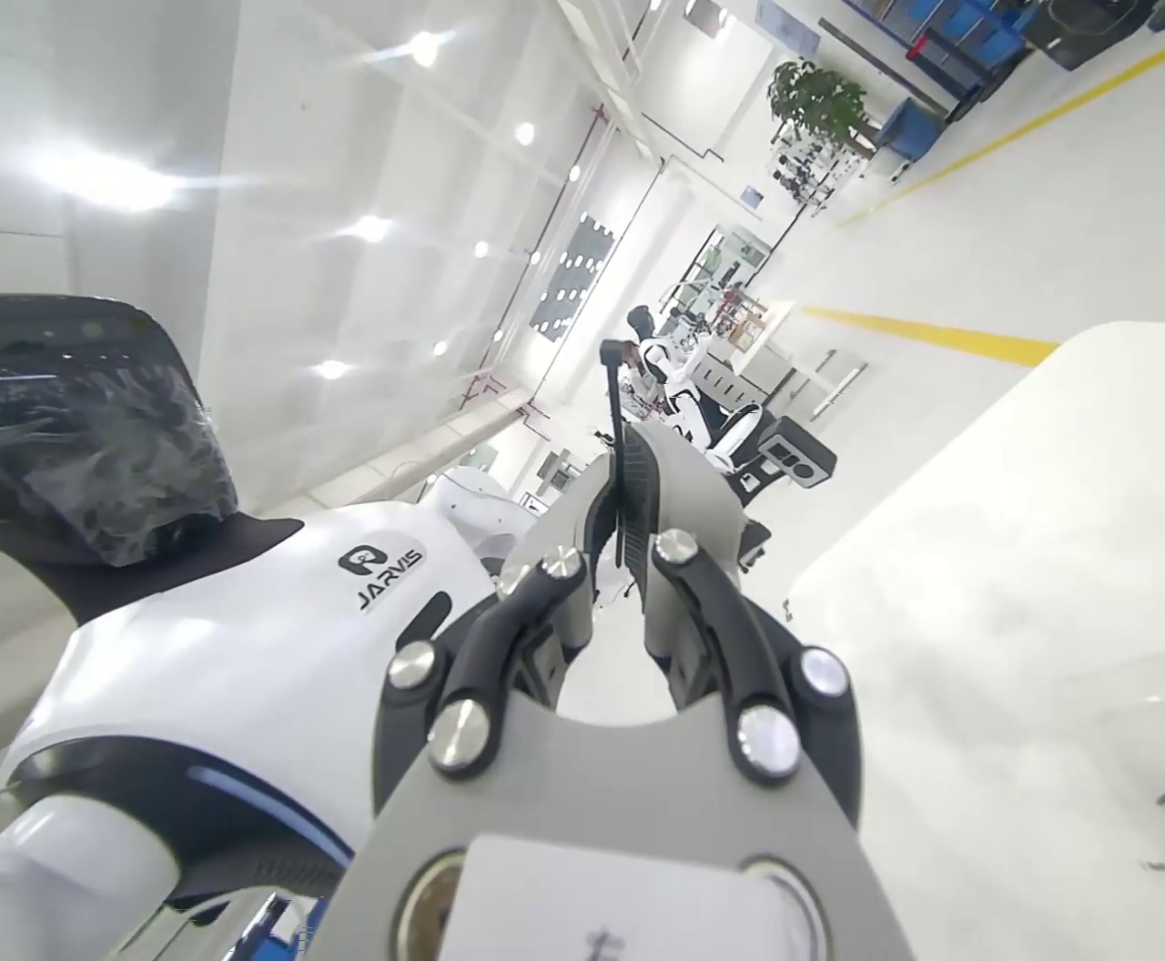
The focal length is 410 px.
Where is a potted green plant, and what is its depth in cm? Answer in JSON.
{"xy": [819, 101], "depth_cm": 424.8}
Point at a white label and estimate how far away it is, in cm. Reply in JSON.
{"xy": [528, 899], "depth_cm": 4.4}
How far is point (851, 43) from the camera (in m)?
3.776
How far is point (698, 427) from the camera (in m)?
3.231
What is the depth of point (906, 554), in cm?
57.4
